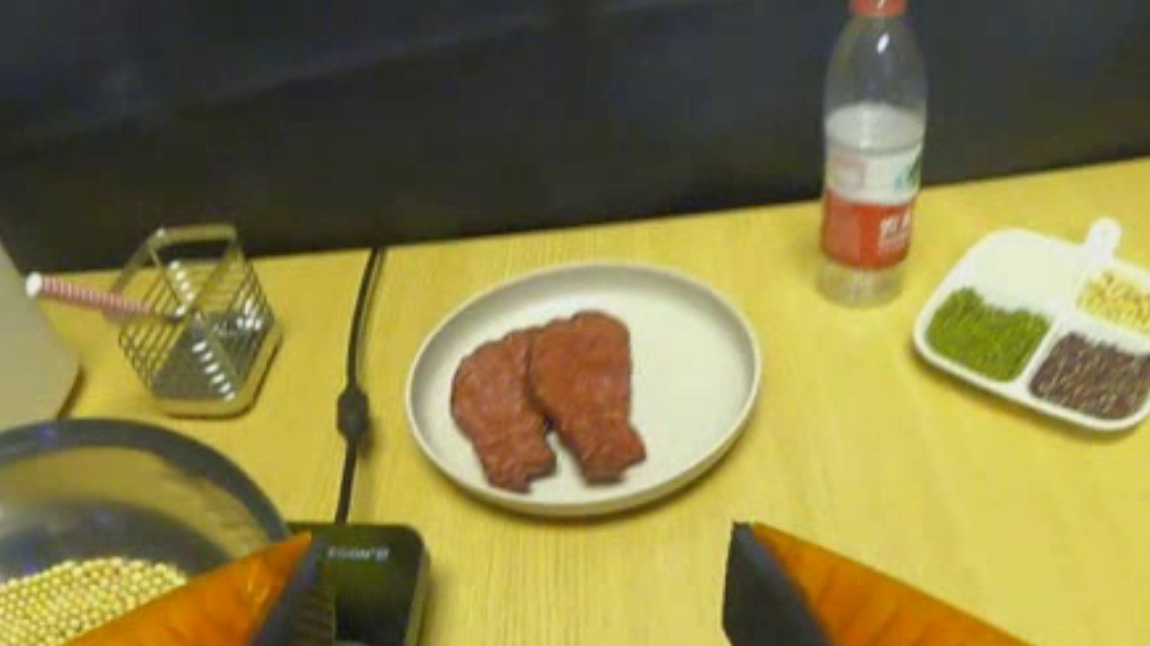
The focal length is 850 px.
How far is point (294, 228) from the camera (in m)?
0.68
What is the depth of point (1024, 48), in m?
0.55
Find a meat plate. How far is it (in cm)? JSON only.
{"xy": [695, 346], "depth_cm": 51.3}
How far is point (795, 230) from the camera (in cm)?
61.7
